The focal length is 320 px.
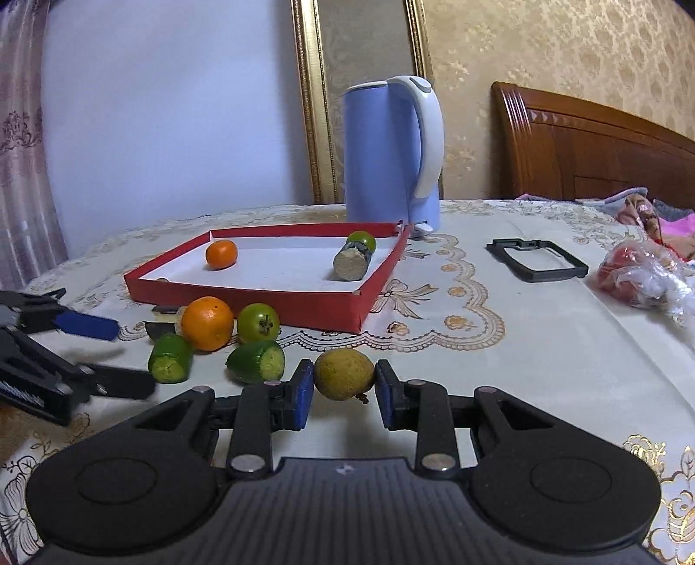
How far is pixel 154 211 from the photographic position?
3.589 feet

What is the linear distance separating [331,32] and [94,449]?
112.4 centimetres

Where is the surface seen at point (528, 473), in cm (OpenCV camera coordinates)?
(3.6, 3.5, 4.7)

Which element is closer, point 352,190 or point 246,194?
point 352,190

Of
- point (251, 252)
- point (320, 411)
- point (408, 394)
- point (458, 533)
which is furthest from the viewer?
point (251, 252)

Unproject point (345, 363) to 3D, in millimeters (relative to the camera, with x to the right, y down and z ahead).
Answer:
(1, 30, 130)

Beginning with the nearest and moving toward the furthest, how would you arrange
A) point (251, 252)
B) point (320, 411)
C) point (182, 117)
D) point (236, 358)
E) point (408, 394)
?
point (408, 394), point (320, 411), point (236, 358), point (251, 252), point (182, 117)

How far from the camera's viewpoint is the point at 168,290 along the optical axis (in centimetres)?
31.5

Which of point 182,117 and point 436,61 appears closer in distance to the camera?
point 436,61

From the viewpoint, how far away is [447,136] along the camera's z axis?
3.175 feet

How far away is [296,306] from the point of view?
0.833ft

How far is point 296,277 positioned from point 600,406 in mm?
317

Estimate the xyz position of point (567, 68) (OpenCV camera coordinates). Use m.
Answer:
(0.888, -0.871, 0.827)

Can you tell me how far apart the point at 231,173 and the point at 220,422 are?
1.13m

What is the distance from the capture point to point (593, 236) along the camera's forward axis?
40.4 cm

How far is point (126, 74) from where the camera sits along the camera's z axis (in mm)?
857

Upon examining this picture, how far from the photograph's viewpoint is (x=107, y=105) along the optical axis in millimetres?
897

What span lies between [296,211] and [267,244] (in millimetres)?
279

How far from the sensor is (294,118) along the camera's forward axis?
0.98 metres

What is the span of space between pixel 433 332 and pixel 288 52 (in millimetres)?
1081

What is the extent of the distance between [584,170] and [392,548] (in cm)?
130.3

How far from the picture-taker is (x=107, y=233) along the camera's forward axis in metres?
1.12
